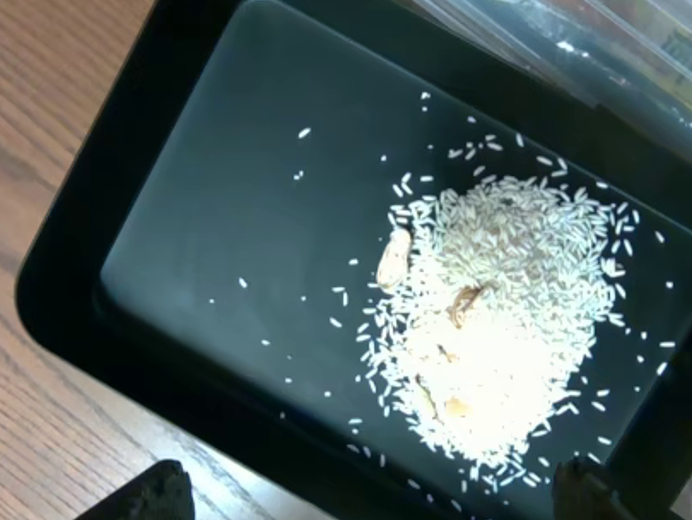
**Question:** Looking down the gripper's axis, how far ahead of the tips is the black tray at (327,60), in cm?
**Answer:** Roughly 19.8 centimeters.

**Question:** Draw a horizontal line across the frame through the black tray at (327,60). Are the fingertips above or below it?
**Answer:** In the frame, the fingertips are below the black tray at (327,60).

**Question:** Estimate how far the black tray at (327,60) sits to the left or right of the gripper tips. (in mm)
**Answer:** About 18 millimeters left, I think.

